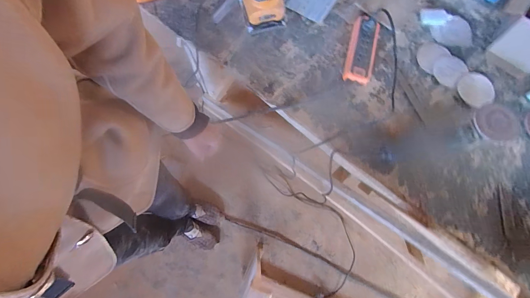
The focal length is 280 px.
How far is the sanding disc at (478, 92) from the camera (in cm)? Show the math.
Edge pixels: (456, 89), (494, 89)
Real size ≈ 10.0 cm
Size in pixels = 494 − 456 = 38 px
Distance from the camera = focal length × real size ÷ size in pixels = 280 × 10.0 ÷ 38 = 73.7 cm
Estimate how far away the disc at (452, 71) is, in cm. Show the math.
Edge pixels: (459, 59), (439, 82)
Real size ≈ 8.6 cm
Size in pixels = √((459 − 439)² + (82 − 59)²) = 30 px
Distance from the camera = focal length × real size ÷ size in pixels = 280 × 8.6 ÷ 30 = 80.3 cm
